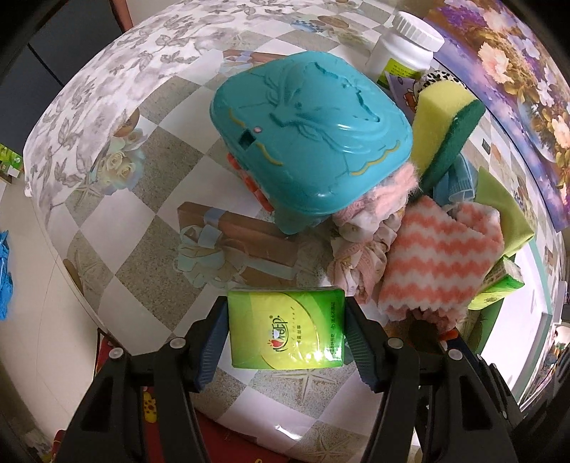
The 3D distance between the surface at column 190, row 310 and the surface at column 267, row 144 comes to 0.12 metres.
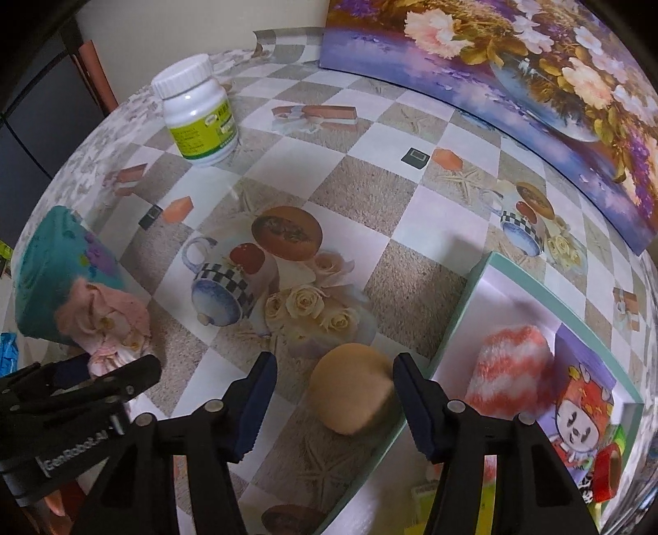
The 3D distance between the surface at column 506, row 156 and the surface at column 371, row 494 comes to 0.33 metres.
